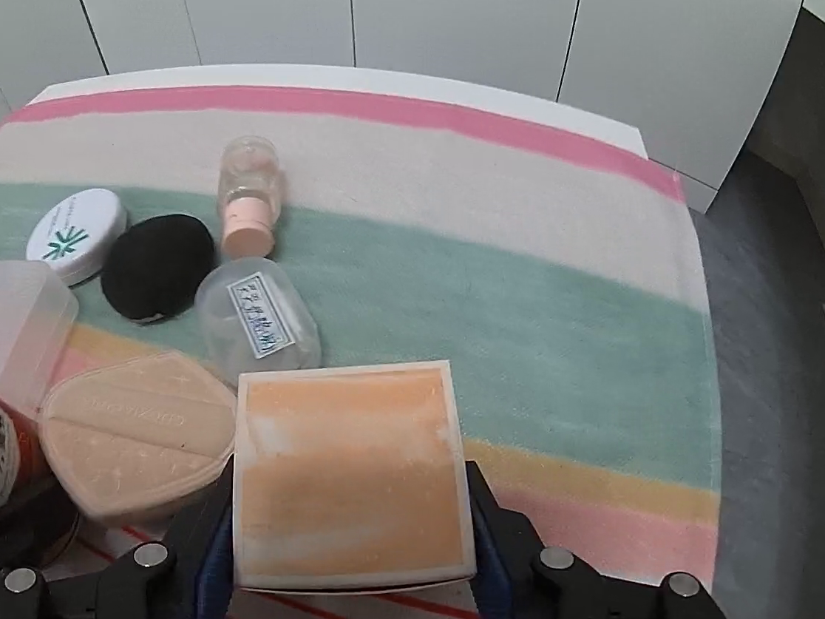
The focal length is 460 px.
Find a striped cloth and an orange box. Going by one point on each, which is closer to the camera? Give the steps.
Striped cloth: pixel (528, 254), depth ≈ 18.1 cm
Orange box: pixel (352, 491), depth ≈ 9.2 cm
Depths: 9.2 < 18.1
Closer: orange box
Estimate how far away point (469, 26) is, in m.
0.739
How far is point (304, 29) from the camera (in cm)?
87.6
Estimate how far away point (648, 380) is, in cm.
14.9
